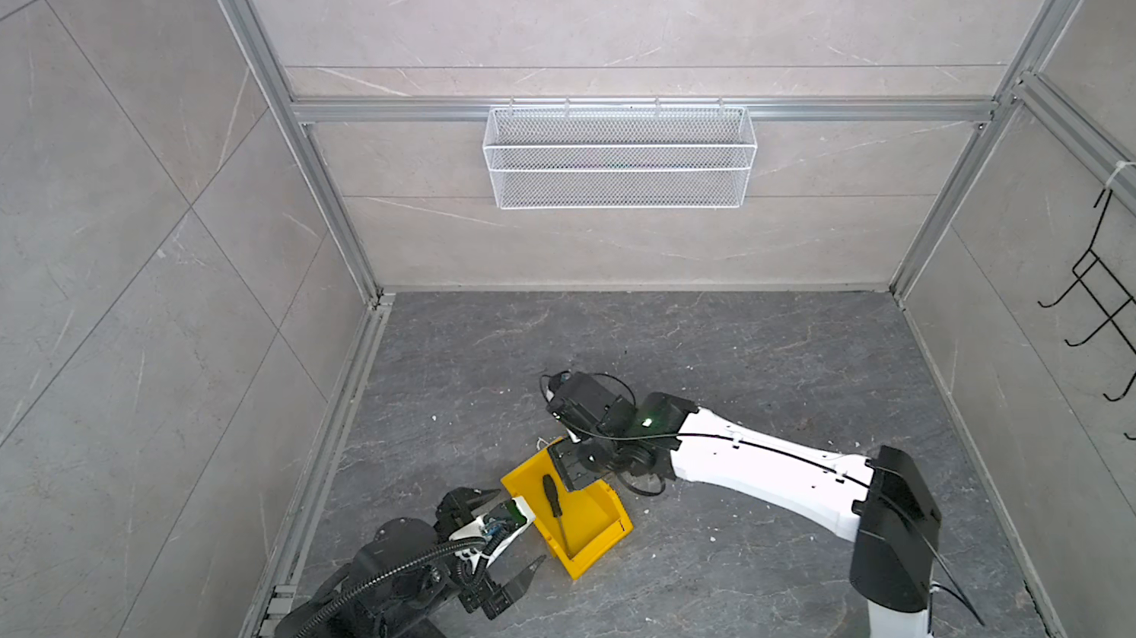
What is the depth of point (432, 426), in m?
1.018
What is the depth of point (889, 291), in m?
1.264
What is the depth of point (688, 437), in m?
0.554
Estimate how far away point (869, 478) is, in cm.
48.0
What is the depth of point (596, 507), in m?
0.909
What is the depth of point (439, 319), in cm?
118.4
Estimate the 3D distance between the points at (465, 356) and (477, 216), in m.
0.288
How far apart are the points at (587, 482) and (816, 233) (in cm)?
76.5
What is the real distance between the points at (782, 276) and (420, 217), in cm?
79.2
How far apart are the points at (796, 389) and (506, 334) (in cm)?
59.4
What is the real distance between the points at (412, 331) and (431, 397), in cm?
17.8
